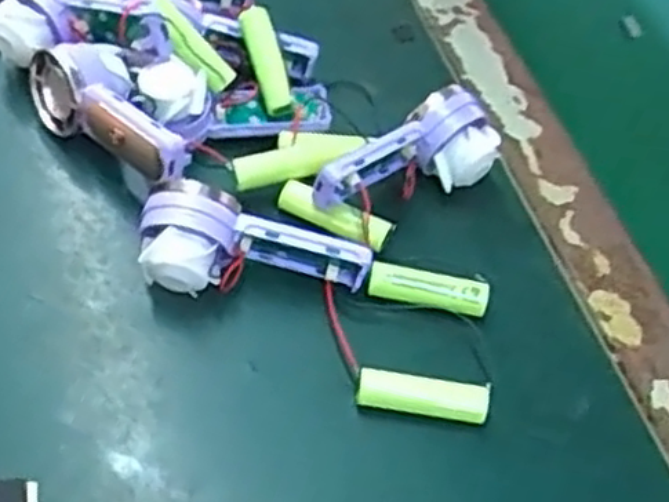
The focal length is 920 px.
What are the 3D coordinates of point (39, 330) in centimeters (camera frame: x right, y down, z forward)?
(-11.8, 3.2, 36.8)

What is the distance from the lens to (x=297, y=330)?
375mm

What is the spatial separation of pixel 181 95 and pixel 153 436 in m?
0.16

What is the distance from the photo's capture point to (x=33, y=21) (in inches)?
17.06

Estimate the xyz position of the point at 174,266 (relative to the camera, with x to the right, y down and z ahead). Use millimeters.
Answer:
(-63, 6, 361)

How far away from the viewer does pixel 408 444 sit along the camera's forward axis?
0.36 m

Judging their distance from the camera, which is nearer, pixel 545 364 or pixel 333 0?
pixel 545 364

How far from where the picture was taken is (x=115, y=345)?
1.200 ft

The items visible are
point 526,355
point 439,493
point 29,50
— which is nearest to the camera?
point 439,493

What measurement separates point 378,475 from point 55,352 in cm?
13.5

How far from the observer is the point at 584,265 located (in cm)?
41.8

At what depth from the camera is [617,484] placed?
0.35 m

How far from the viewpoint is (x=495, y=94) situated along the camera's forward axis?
0.48 m

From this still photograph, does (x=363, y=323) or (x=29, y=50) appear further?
(x=29, y=50)

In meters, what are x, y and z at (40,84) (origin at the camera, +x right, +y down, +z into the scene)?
(-0.136, -0.077, 0.424)

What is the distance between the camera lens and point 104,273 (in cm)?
38.9

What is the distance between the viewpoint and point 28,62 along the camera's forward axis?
43.9 cm

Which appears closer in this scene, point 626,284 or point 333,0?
point 626,284

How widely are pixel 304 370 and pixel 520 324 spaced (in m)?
0.10

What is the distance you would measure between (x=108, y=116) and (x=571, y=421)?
0.23m

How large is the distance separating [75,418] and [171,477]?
45mm

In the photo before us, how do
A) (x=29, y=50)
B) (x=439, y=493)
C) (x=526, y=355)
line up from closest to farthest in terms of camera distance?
1. (x=439, y=493)
2. (x=526, y=355)
3. (x=29, y=50)

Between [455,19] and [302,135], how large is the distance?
0.14 metres
